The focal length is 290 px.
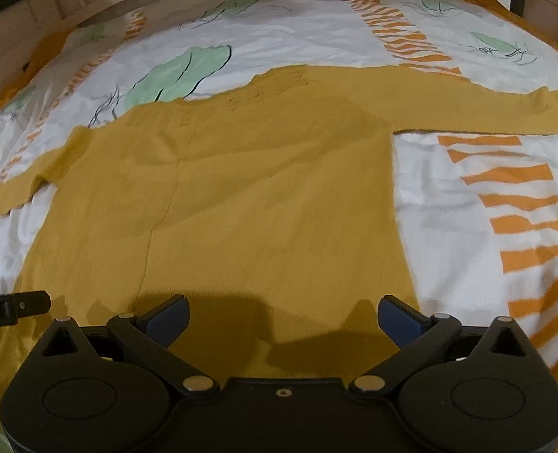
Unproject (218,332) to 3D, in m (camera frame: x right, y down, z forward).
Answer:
(-0.036, 0.063, 0.164)

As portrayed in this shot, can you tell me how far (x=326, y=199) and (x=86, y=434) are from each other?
200 mm

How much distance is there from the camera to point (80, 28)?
0.855 meters

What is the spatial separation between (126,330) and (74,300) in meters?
0.183

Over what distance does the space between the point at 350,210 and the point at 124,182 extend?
0.235m

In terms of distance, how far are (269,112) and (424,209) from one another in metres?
0.189

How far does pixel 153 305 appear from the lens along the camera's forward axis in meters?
0.183

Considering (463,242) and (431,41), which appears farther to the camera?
(431,41)

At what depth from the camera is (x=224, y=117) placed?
309 mm

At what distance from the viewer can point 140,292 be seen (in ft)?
0.630

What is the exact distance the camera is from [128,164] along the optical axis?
0.302 m

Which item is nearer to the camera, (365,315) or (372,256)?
(365,315)

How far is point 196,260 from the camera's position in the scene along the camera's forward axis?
19.9 centimetres

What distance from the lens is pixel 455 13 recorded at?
0.476 meters

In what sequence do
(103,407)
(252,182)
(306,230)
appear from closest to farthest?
(103,407)
(306,230)
(252,182)

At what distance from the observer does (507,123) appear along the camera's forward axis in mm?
236

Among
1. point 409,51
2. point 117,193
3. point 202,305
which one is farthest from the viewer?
point 409,51

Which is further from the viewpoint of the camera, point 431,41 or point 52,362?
point 431,41

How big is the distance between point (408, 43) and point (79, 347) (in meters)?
0.556

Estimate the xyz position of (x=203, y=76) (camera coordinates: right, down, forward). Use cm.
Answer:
(-12.1, -23.9, 41.1)

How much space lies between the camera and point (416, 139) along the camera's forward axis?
9.64 inches

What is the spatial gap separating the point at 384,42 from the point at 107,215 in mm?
486

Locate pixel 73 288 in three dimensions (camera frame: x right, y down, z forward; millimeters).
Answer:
(-183, 54, 209)
